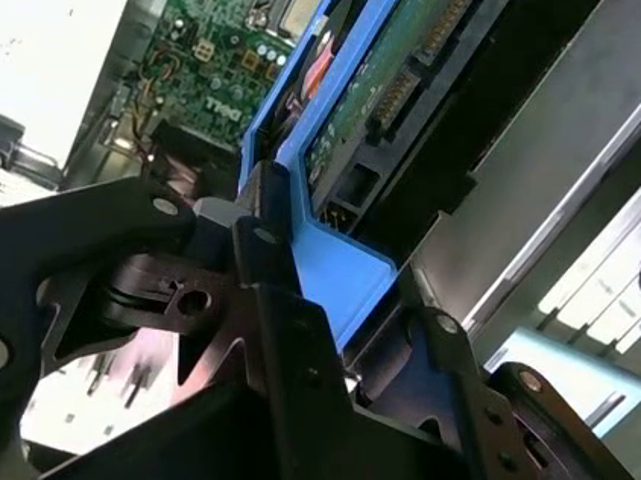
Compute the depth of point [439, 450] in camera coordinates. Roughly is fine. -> 91mm.
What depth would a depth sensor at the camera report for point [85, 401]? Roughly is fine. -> 563mm.
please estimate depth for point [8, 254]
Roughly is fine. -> 79mm.
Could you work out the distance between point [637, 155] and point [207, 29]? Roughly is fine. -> 267mm.
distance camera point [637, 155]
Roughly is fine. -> 304mm.
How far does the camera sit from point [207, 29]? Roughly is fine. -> 399mm.
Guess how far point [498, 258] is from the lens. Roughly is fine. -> 353mm.
